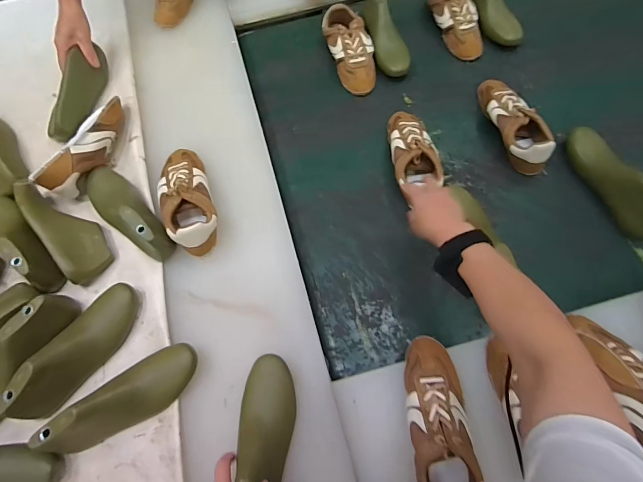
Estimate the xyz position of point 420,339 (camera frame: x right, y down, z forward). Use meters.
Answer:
(0.149, 0.149, 0.560)

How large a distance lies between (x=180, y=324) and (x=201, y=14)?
73.8 cm

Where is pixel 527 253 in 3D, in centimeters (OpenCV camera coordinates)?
(40.7, 2.4, 73.3)

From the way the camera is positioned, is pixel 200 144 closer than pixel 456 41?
Yes

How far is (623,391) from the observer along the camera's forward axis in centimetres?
46.8

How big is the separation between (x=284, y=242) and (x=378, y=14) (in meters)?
0.57

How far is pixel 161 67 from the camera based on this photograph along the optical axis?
2.716 feet

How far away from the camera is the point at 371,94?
82.8 cm

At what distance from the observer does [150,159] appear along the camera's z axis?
732 millimetres

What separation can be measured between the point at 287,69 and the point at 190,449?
30.98 inches

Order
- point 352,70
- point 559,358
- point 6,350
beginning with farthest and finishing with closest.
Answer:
point 352,70 → point 6,350 → point 559,358

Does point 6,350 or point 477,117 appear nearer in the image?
point 6,350

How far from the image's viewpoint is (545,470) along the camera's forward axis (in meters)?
0.25

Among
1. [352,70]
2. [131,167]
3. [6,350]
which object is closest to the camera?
[6,350]

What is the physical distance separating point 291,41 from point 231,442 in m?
0.87

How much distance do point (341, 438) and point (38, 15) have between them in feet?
4.10

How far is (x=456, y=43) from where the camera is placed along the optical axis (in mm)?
848

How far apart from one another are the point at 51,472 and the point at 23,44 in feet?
3.39

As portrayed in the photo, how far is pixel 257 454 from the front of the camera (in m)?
0.49

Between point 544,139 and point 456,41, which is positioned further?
point 456,41

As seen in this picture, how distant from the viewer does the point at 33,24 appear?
961mm

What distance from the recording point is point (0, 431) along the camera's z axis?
55.6 cm

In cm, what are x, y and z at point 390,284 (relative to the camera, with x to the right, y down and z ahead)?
(12.5, 7.9, 66.6)
